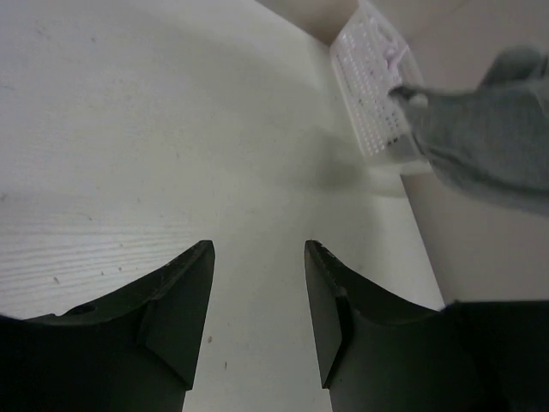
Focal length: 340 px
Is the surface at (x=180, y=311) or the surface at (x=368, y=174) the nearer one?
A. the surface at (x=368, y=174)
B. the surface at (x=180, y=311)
B.
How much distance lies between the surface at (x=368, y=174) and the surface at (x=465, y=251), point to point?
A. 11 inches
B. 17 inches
A.
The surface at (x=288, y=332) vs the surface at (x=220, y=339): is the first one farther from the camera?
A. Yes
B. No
A.
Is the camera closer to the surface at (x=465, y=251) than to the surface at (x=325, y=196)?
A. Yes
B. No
B.
